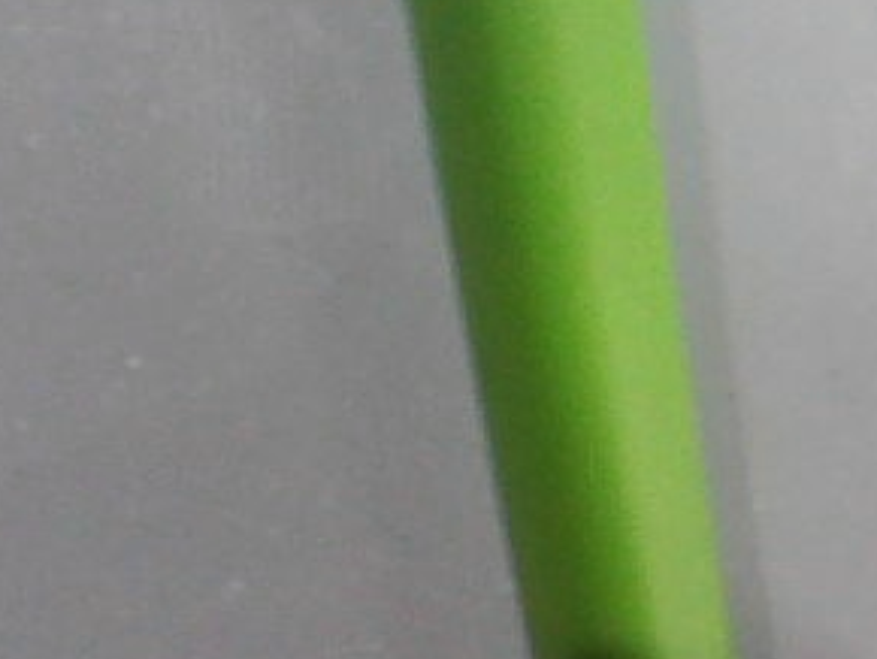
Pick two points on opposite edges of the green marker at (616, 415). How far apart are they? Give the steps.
Actual size: about 1.3 cm
Endpoints: (491, 433), (692, 405)
Size in the image = sqrt((692 - 491)^2 + (433 - 405)^2) = 203 px
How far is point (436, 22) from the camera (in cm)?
9.0
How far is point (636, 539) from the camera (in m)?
0.099
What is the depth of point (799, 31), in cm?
11.8
